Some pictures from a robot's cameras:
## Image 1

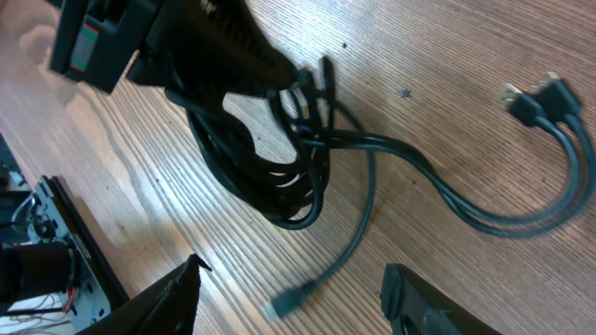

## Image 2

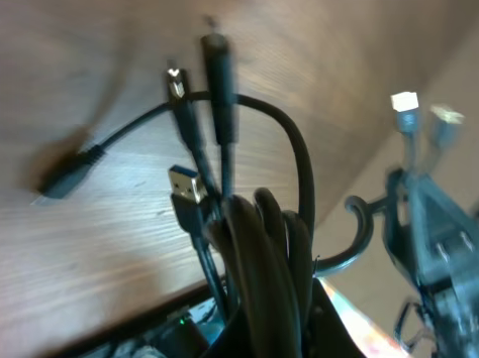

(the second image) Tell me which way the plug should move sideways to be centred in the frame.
right
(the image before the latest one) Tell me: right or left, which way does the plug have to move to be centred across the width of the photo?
left
